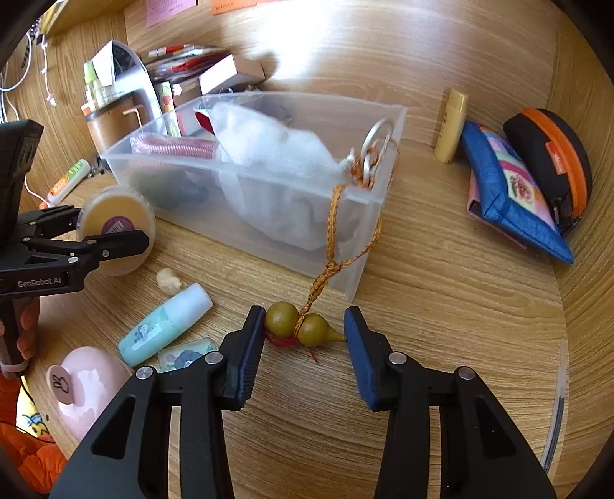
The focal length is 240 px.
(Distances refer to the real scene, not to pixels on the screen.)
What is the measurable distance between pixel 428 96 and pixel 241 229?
30.3cm

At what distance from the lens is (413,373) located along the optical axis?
0.066 meters

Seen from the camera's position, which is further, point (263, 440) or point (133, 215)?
point (133, 215)

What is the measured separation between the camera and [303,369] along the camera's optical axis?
11.7cm

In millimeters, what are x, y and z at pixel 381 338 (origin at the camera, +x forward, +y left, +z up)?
(88, -32, -34)

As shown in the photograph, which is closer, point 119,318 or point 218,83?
point 119,318

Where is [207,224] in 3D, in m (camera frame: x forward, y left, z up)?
(0.161, 0.069, 0.022)

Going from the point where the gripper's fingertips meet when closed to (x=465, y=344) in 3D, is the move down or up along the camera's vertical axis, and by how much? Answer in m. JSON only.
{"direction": "down", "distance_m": 0.020}

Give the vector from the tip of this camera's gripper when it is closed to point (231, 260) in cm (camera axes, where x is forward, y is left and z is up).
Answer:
(3.6, 5.2, 3.3)

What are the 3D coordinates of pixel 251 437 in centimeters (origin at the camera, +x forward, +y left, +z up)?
(9.2, 2.6, -9.1)

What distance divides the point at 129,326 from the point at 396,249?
0.202 metres

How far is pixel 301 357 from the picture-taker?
12.1cm

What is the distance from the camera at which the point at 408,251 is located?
0.166 metres

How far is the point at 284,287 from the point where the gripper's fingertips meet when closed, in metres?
0.029

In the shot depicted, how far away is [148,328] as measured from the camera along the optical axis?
0.115 m

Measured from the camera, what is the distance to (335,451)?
0.087 metres

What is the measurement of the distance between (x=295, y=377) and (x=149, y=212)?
153 mm

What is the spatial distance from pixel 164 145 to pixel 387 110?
0.645 feet

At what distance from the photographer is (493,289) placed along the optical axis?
0.461 ft

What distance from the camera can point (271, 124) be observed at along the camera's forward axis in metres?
0.098

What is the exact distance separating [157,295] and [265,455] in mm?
125

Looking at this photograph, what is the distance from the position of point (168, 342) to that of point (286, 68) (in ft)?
1.220

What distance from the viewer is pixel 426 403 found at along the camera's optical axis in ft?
0.172

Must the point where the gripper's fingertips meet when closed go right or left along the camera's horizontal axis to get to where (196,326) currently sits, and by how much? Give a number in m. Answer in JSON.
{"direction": "left", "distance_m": 0.067}

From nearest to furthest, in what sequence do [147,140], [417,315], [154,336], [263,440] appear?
[263,440]
[154,336]
[417,315]
[147,140]

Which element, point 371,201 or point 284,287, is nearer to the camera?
point 371,201

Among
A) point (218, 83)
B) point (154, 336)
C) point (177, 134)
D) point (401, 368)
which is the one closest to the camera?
point (401, 368)
